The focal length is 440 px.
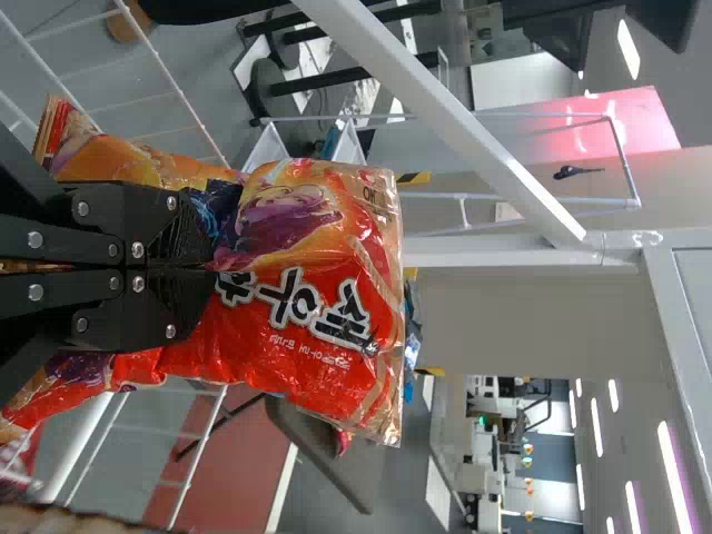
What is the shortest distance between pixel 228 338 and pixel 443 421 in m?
6.340

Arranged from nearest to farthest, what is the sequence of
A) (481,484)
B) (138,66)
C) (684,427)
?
(684,427)
(138,66)
(481,484)

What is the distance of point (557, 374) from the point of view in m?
2.038

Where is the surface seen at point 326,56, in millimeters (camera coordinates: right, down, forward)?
(-231, -1399, 2923)

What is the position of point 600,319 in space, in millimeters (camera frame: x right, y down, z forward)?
(921, 214, 1678)

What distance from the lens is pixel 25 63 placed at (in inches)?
44.91

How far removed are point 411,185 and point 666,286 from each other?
1935 mm

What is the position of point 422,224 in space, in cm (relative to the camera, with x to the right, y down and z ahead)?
(25.5, -16.8, 183.2)

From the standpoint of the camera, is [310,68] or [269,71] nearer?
[269,71]

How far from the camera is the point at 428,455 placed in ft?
17.594

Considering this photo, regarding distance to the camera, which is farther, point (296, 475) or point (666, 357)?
point (296, 475)

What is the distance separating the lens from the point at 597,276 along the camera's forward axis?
1.509 metres

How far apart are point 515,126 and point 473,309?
3.227 feet

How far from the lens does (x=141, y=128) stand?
1502 millimetres

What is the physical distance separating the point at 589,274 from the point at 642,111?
1081 millimetres

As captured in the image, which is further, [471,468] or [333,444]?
[471,468]

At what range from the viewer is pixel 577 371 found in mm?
1982

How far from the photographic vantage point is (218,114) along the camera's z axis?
185.0 centimetres

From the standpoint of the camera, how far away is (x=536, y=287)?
5.286ft

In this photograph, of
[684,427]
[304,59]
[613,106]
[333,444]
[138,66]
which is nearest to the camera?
[684,427]

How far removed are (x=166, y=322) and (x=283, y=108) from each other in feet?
7.807

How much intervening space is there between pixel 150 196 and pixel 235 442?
80.48 inches

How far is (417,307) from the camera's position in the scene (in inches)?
63.10
